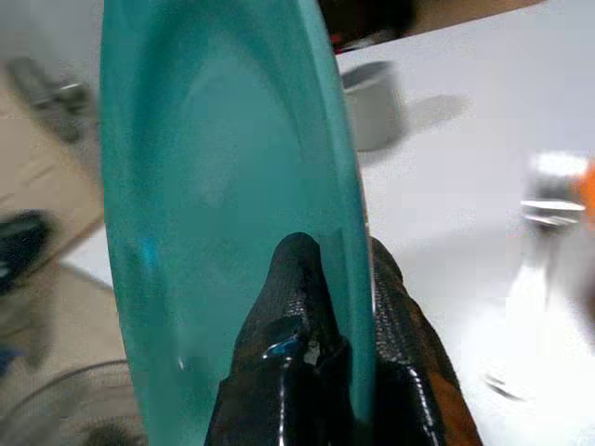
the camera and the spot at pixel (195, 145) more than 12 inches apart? no
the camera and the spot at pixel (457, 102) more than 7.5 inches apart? yes
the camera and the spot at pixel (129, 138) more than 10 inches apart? no
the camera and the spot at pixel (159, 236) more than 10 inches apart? no
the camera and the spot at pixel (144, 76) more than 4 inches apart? yes
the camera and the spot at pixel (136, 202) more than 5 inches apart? yes
